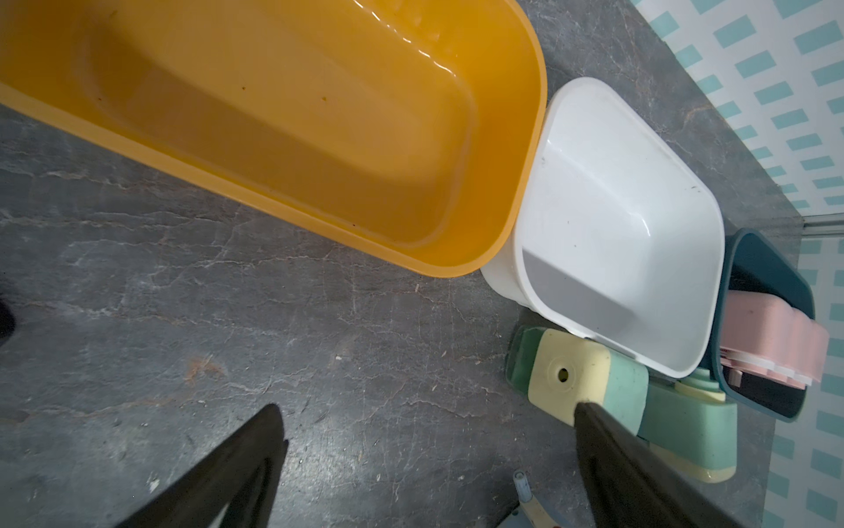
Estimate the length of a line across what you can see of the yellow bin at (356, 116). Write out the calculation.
Physical span ≈ 20.3 cm
Edge pixels: (85, 138), (538, 138)
Span in pixels = 538 - 85 = 453 px
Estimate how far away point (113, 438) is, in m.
0.15
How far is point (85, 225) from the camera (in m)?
0.14
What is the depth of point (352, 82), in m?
0.20
